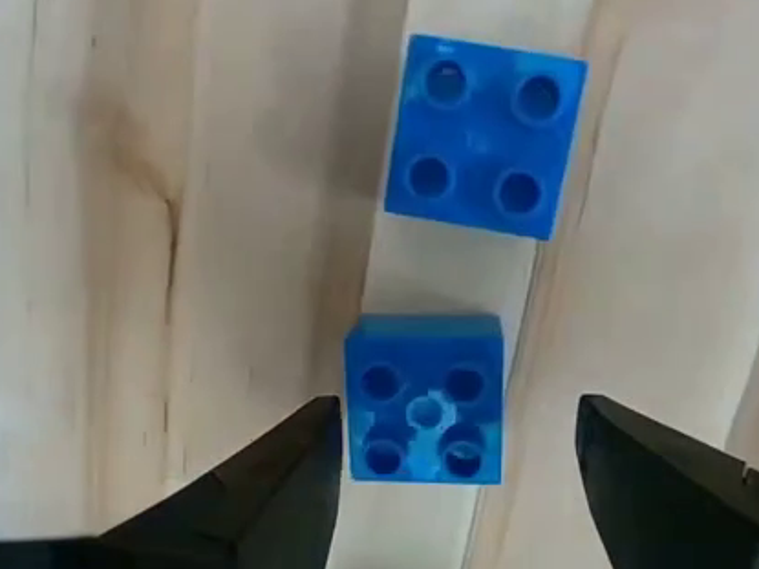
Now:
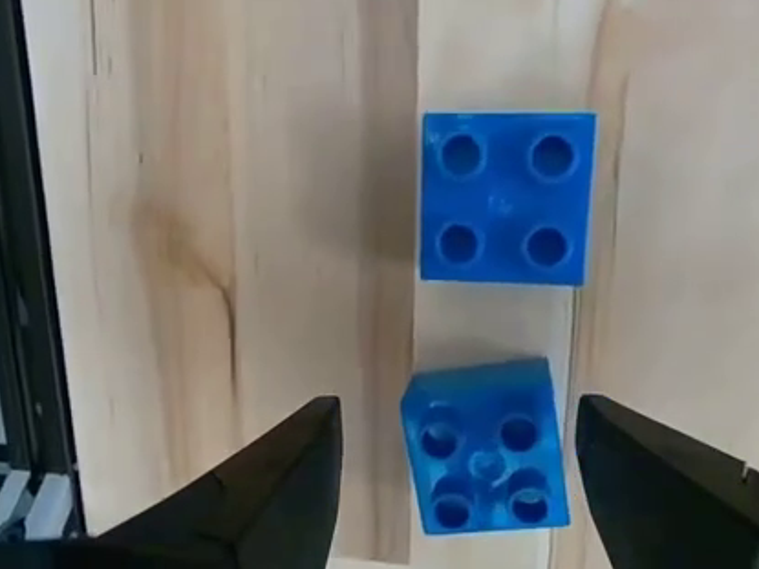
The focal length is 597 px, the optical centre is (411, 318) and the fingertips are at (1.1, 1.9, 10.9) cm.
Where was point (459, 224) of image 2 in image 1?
[433, 156]
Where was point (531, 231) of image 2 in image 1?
[505, 174]
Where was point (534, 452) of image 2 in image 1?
[476, 406]
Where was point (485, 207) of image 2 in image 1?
[463, 142]
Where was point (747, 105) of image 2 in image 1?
[734, 86]
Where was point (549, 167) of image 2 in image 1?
[534, 109]
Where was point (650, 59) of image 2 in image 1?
[647, 24]
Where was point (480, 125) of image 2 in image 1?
[469, 54]
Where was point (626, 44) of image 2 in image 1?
[626, 3]
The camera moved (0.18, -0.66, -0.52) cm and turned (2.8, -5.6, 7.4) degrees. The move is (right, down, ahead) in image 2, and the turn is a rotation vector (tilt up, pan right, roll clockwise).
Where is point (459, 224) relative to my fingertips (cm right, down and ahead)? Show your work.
In image 1: (433, 156)
Lens distortion: small
Without the rotation = (433, 156) rotated by (-2.8, 5.6, -7.4) degrees = (472, 181)
Disparity in y = 181 - 224 = -43 px
Pixels from centre = 181 - 318 = -137 px
Depth = (focal length · move down - pixels from centre · move ahead) / disparity = (597 · (-0.66) - (-137) · (-0.52)) / (-43) = (-394.02 - 71.24) / (-43) = -465.26 / (-43) = 10.8 cm
Right of the camera = (x - centre x) · depth / focal length = (459 - 411) · 10.8 / 597 = 0.9 cm
Down from the camera = (y - centre y) · depth / focal length = (224 - 318) · 10.8 / 597 = -1.7 cm
Offset = (right, down, depth) - fingertips = (0.9, -1.7, 10.8) - (1.1, 1.9, 10.9) = (-0.2, -3.6, -0.1) cm
If I closed now, would that point be between the fingertips? no
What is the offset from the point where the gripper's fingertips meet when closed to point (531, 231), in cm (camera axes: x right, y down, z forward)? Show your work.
In image 1: (505, 174)
Lens distortion: small
Without the rotation = (505, 174) rotated by (-2.8, 5.6, -7.4) degrees = (547, 187)
Disparity in y = 187 - 231 = -44 px
Pixels from centre = 187 - 318 = -131 px
Depth = (focal length · move down - pixels from centre · move ahead) / disparity = (597 · (-0.66) - (-131) · (-0.52)) / (-44) = (-394.02 - 68.12) / (-44) = -462.14 / (-44) = 10.5 cm
Right of the camera = (x - centre x) · depth / focal length = (531 - 411) · 10.5 / 597 = 2.1 cm
Down from the camera = (y - centre y) · depth / focal length = (231 - 318) · 10.5 / 597 = -1.5 cm
Offset = (right, down, depth) - fingertips = (2.1, -1.5, 10.5) - (1.1, 1.9, 10.9) = (1.0, -3.4, -0.4) cm
If I closed now, would that point be between the fingertips? no
